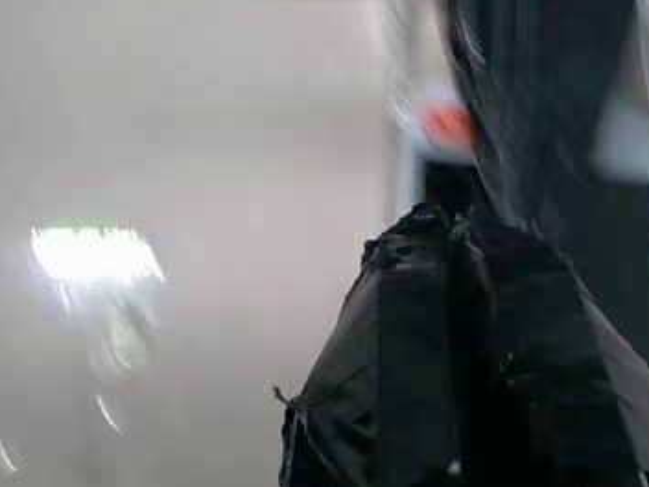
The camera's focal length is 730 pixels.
So how far away from us is the spot at column 259, row 211 in this picture in centimetres?
Answer: 15.0 centimeters
Tell me how far into the scene the spot at column 342, row 154 sits, measured from the camera. Measure in centimetres.
Answer: 15.2 centimeters
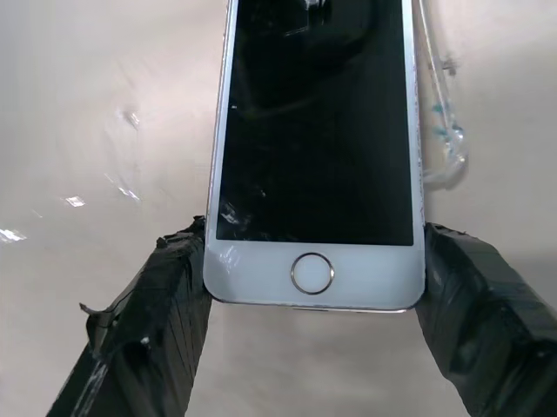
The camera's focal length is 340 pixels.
So how far away from us is the spot at column 110, row 165 in this picture in centimetres?
Answer: 12.9 centimeters
Tell me how far into the scene the spot at column 284, row 256 sits, measured from the camera. Measure in centimetres.
Answer: 8.6 centimeters
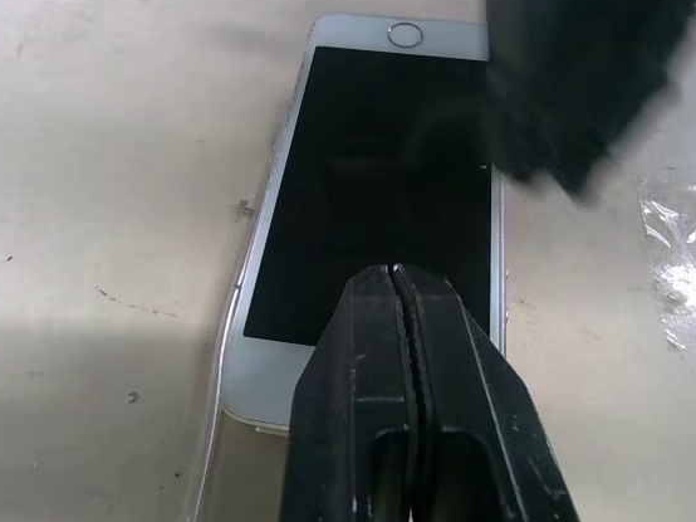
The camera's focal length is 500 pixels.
So how far away from us is the spot at column 131, row 142 in this picture in centimetres?
Answer: 13.2 centimeters
Tell me how far into the scene the spot at column 70, row 30 sits, measured from the camera. Measure in centimetres.
Answer: 15.4 centimeters
